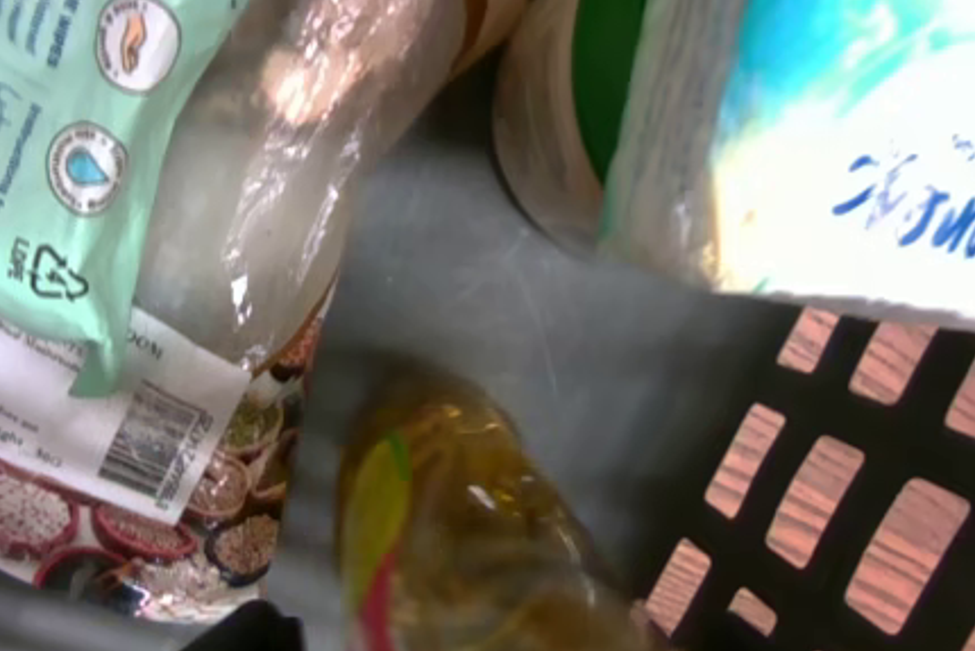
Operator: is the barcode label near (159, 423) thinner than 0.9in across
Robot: Yes
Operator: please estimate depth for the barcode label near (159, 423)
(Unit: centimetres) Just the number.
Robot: 13.9
